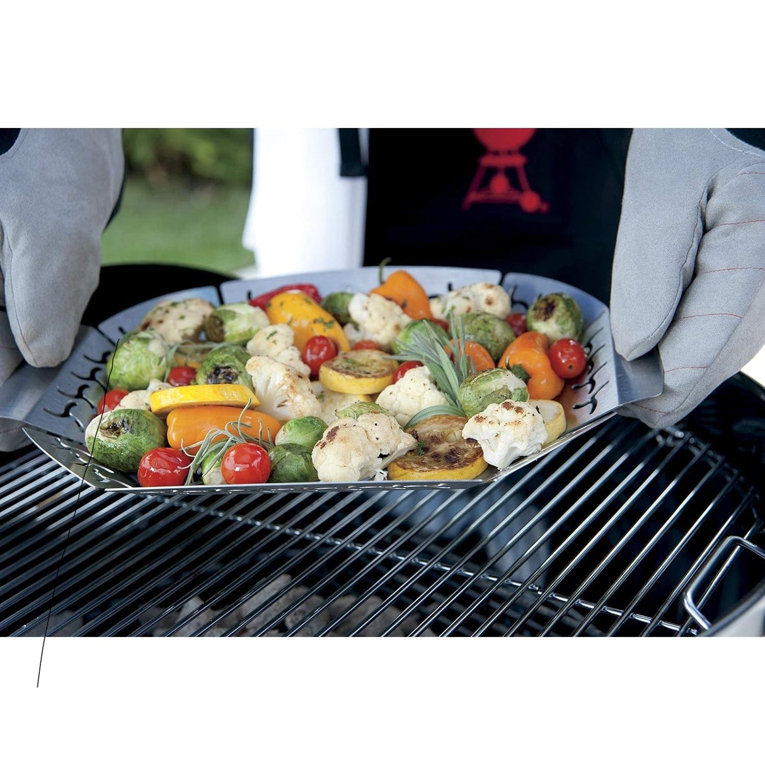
| Euclidean distance the cauliflower floret at x=360, y=447 to the yellow squash slice at x=201, y=396 | 100 mm. |
| camera depth of the brussels sprout at x=124, y=438 | 619 mm. |
| far object the yellow bell pepper at x=305, y=318 vs the orange mini pepper at x=215, y=418 | The yellow bell pepper. |
